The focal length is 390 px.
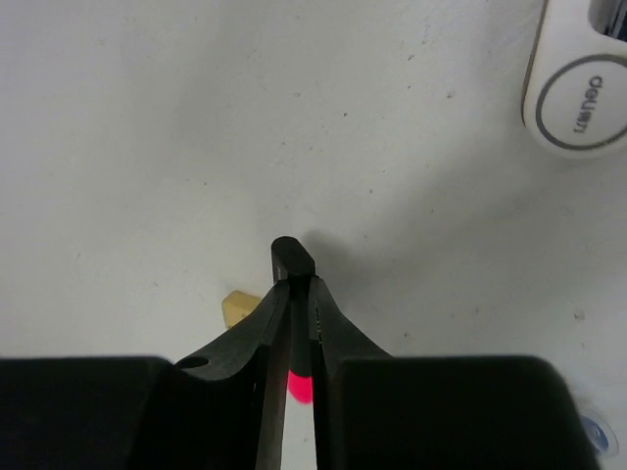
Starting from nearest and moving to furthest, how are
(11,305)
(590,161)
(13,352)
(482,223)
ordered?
(590,161)
(482,223)
(11,305)
(13,352)

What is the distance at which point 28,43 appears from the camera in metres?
0.209

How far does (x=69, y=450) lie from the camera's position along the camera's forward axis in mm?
29

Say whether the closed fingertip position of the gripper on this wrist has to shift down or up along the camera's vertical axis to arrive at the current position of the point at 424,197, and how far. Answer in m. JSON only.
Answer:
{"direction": "up", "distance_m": 0.034}

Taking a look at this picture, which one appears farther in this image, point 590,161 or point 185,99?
point 185,99

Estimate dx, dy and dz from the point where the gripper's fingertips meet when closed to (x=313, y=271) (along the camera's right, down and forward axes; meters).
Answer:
(0.005, -0.007, -0.011)

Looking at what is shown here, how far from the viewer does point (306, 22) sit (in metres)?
0.136

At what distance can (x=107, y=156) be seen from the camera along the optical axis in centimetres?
22.2

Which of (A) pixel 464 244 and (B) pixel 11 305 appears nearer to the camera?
(A) pixel 464 244

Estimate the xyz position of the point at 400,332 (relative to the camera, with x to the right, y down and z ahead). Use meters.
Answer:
(0.040, 0.045, 0.182)

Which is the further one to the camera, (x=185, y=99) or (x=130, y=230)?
(x=130, y=230)

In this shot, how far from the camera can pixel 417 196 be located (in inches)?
5.76

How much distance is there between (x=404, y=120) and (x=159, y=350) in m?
0.263

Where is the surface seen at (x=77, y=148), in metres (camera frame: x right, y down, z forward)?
(-0.144, -0.054, 0.232)

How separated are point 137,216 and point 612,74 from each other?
0.762 feet

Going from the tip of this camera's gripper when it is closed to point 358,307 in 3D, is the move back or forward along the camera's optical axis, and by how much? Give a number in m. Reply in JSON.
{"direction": "forward", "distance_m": 0.038}

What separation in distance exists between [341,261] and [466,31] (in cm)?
10.2

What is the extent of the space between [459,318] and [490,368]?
0.140 m

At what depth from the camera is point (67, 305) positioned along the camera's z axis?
0.349 m

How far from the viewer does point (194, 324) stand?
0.263m

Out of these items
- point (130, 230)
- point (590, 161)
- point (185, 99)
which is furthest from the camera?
point (130, 230)

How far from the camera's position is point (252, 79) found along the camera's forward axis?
15.6 cm

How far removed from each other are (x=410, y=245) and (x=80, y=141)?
0.659ft

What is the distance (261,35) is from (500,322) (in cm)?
14.6

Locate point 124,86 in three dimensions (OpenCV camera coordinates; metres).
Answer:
(-0.095, -0.075, 0.190)

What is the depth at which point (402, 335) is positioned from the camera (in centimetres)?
18.2

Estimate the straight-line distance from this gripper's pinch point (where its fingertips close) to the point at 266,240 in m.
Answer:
0.052
